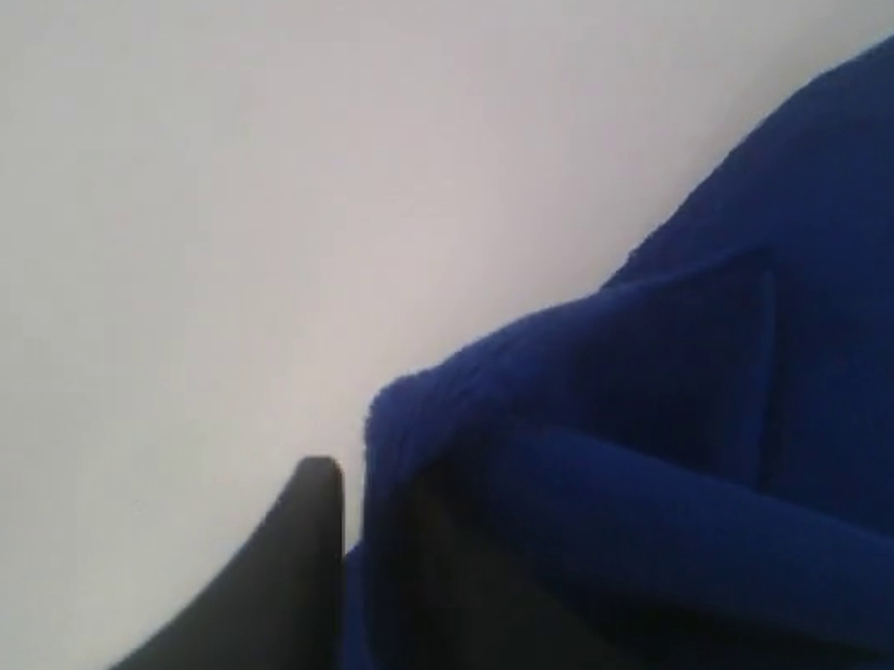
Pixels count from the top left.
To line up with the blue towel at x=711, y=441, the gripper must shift right.
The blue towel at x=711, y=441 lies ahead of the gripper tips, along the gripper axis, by 4.1 cm.
